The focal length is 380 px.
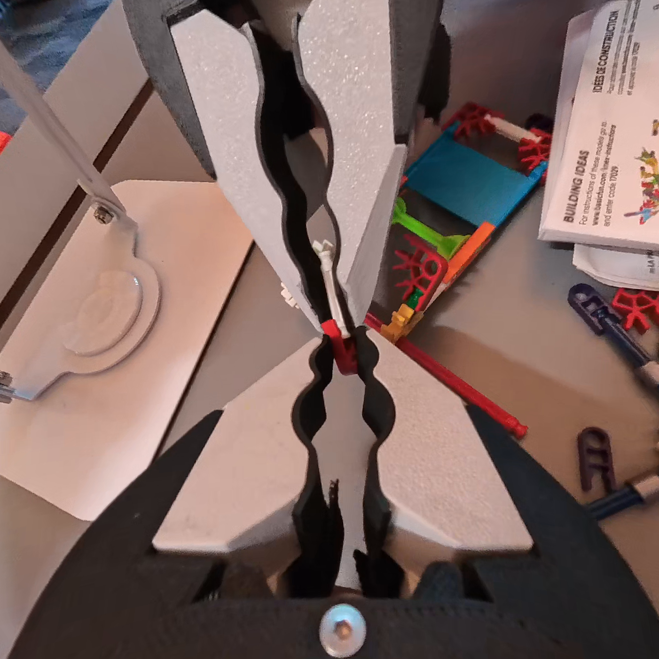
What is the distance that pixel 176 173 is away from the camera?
1.035 ft

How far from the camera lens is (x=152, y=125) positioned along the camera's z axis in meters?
0.36

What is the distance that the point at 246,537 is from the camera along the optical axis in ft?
0.20

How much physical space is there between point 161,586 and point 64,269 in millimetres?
311

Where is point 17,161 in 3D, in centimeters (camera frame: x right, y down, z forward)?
(-31.2, -16.2, 41.8)

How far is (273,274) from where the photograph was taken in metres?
0.23

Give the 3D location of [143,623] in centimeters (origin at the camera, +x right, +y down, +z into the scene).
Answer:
(-2.6, 4.2, 5.0)

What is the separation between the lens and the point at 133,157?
347mm

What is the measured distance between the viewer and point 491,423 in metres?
0.09

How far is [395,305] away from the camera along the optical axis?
19.6 cm

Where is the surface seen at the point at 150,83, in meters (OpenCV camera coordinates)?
(-0.167, -0.226, 0.395)

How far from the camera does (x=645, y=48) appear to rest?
0.19 metres

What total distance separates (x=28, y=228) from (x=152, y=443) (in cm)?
26.7

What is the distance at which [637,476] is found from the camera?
12.6 cm

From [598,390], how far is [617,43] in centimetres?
17.4

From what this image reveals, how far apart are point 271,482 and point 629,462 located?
0.14m
